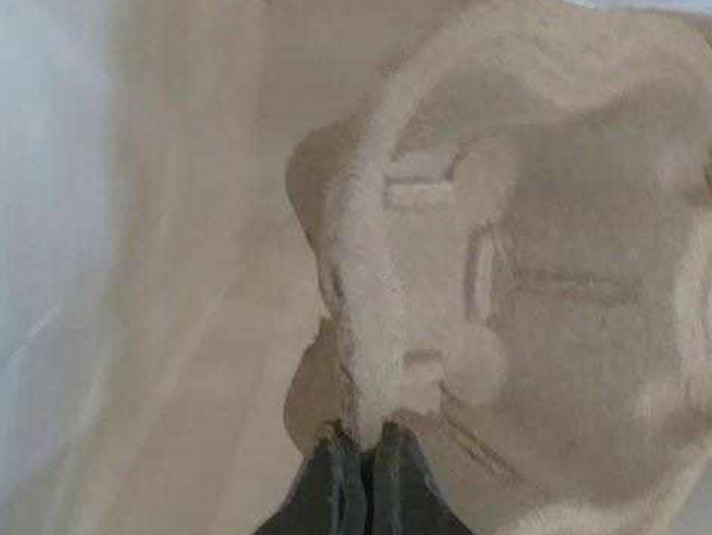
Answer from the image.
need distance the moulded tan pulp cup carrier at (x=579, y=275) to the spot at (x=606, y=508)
Somewhere around 4.5 cm.
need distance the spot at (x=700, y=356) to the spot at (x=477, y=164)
Somewhere around 6.3 cm.
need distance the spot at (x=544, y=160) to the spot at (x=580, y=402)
Somewhere around 4.8 cm.
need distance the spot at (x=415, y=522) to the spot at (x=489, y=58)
Somewhere around 7.3 cm.
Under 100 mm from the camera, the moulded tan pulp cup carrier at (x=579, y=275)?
no
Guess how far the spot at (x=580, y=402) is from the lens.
Estimated at 19.1 cm.
